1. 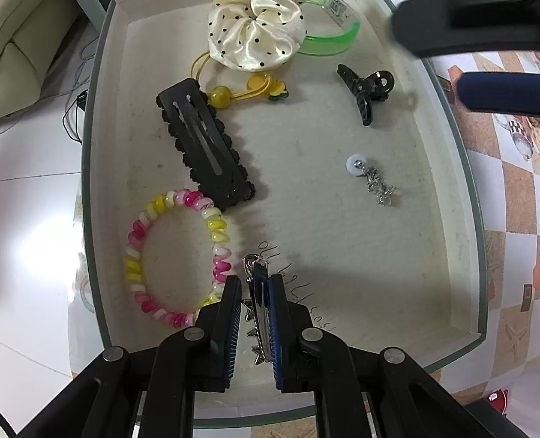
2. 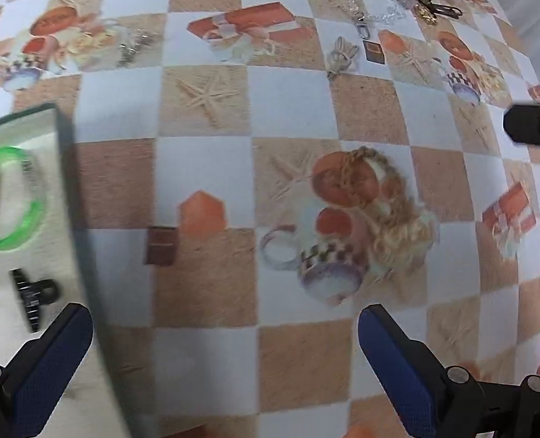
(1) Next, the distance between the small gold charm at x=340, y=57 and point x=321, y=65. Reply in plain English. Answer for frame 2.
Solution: Approximately 0.024m.
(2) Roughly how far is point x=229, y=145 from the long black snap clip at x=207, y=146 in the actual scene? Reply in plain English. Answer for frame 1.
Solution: About 0.013m.
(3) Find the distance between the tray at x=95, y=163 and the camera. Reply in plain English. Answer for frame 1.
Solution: Around 0.117m.
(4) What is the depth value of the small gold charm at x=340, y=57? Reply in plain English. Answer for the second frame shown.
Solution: It's about 0.250m away.
